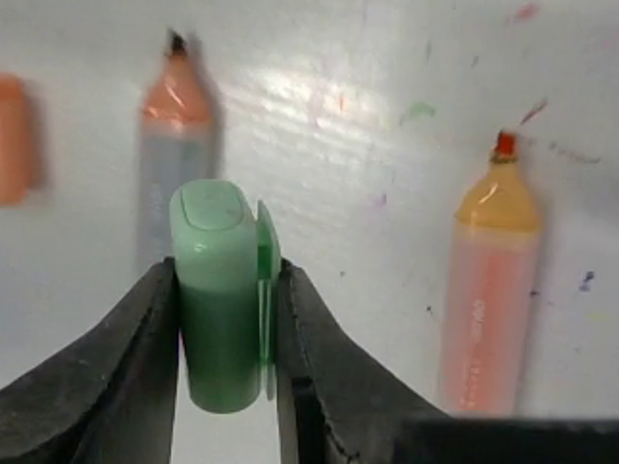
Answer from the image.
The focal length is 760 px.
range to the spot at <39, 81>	256 mm
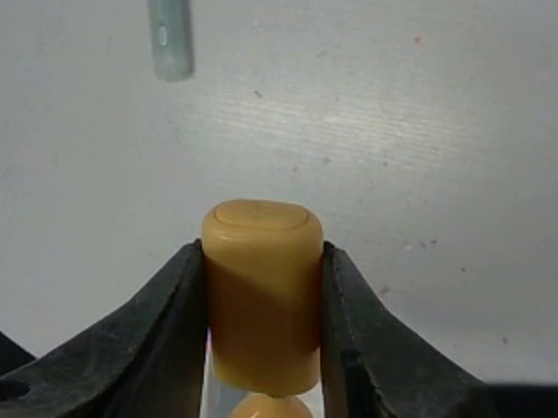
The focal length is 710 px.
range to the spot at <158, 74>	480 mm
